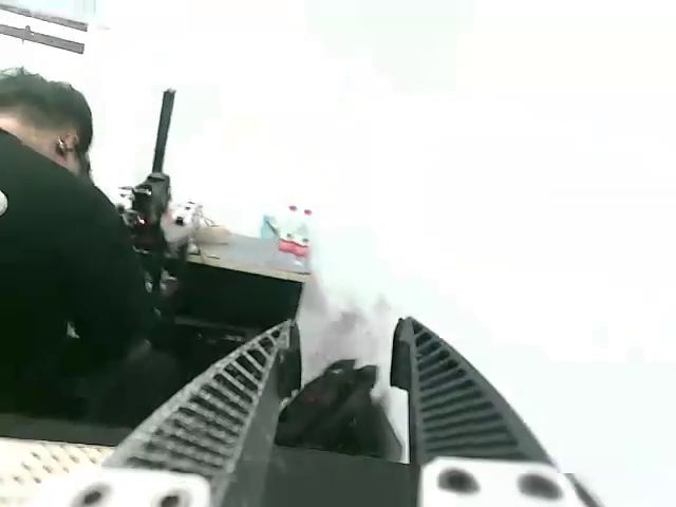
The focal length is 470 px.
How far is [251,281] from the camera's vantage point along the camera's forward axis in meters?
1.69

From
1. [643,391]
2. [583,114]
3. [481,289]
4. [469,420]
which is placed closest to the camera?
[469,420]

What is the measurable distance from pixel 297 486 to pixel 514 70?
0.64 meters

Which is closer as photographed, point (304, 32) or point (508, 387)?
point (508, 387)

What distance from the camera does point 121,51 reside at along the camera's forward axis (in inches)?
80.40

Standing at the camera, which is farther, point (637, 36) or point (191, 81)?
point (191, 81)

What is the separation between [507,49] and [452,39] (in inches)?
7.35

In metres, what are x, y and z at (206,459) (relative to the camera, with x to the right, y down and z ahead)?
(-0.025, 0.036, 0.083)

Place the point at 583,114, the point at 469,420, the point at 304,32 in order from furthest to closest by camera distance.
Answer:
the point at 304,32, the point at 583,114, the point at 469,420

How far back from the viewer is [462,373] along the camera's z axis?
4.04 inches

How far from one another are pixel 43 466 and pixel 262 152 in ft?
5.50

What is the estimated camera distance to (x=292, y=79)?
6.337 ft

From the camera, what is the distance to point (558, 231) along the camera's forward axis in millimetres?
593

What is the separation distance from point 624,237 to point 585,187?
0.09 m

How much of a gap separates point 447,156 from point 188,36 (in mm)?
1580

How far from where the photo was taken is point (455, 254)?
79.2 centimetres

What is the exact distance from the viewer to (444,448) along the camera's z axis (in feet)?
0.28

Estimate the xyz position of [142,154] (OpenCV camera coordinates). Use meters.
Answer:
(-0.900, -0.431, 2.077)

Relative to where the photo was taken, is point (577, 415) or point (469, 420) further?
point (577, 415)

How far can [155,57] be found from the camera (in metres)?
2.02

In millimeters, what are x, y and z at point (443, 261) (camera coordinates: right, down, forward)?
(162, 13, 823)

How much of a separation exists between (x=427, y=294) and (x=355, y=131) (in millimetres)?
621

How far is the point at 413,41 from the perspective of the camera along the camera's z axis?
105.1 cm
